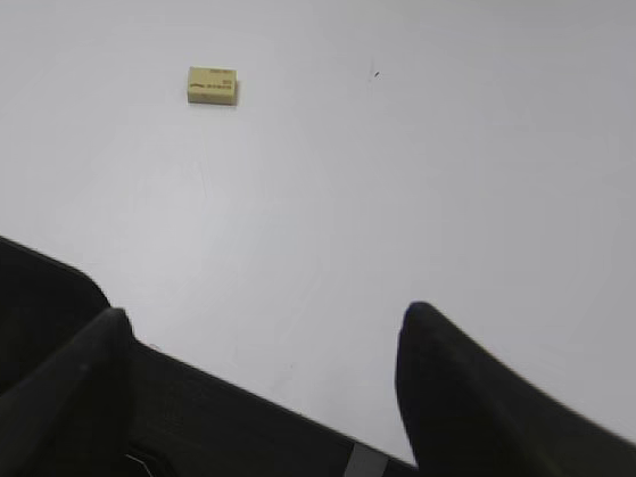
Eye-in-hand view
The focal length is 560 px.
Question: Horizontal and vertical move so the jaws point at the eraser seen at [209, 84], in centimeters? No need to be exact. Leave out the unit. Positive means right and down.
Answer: (-3, -1)

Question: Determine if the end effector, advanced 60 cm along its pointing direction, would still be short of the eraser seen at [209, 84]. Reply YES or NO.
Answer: NO

